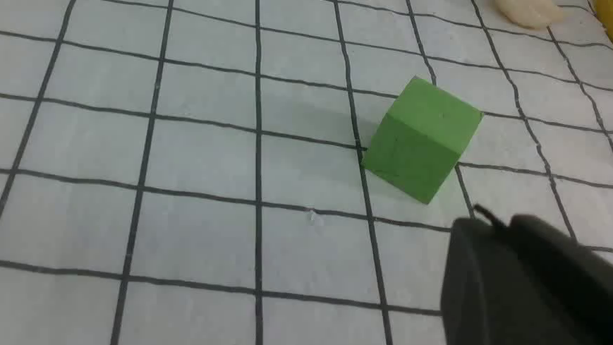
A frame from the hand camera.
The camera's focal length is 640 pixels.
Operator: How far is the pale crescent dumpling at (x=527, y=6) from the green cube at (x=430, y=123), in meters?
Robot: 0.179 meters.
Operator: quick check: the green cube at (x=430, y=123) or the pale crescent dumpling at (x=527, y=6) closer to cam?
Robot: The green cube.
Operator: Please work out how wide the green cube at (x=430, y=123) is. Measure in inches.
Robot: 1.3 inches.
